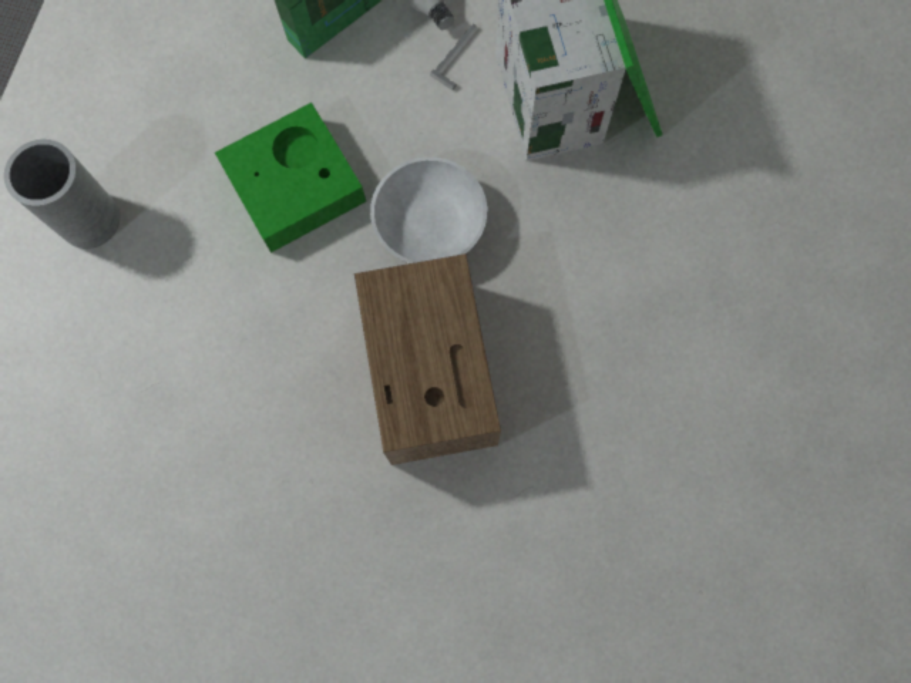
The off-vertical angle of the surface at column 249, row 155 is 90 deg.
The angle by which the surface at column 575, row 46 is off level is 0 deg.
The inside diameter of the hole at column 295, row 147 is 1.5 in.
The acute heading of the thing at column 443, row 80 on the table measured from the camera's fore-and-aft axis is 39 deg.
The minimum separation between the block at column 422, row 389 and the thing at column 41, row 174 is 8.6 in.
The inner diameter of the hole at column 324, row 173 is 0.4 in.
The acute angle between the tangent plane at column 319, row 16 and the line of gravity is 0 deg.
